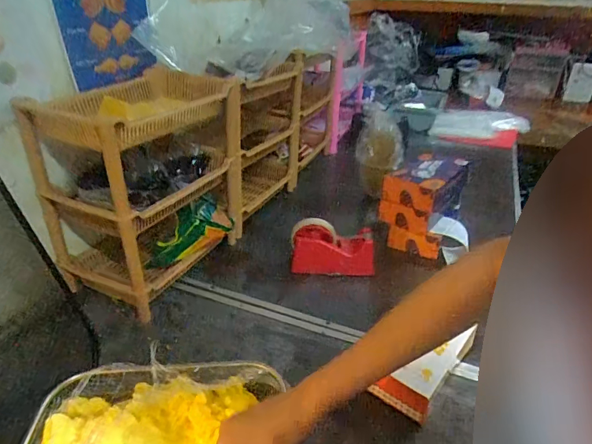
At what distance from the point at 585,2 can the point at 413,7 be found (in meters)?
0.745

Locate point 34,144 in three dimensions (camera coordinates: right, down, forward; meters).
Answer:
(-0.387, -0.115, 0.624)

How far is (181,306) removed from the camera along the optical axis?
28.34 inches

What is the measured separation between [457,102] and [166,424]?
5.630ft

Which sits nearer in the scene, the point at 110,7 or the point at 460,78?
the point at 110,7

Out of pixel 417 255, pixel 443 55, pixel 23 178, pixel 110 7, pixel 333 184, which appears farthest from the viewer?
pixel 443 55

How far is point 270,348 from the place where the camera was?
65.5cm

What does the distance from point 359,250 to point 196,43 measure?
704 millimetres

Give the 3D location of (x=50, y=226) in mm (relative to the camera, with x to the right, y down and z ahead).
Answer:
(-393, 8, 673)

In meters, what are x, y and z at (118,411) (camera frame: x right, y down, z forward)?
(-0.197, 0.212, 0.468)

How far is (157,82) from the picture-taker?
805 mm

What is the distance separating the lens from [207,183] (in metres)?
0.750

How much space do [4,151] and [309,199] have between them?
2.306ft

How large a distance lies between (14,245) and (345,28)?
86.3 centimetres

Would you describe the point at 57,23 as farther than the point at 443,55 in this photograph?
No

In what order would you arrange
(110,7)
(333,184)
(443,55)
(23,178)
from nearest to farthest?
(23,178) → (110,7) → (333,184) → (443,55)

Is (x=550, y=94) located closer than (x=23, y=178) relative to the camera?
No

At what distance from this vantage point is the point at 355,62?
4.176ft

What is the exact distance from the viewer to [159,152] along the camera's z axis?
781 mm

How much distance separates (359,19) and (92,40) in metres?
1.241

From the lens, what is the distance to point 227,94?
2.395 feet

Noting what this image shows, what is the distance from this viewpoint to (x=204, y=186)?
0.744 metres

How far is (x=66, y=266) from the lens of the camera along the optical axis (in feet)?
2.297
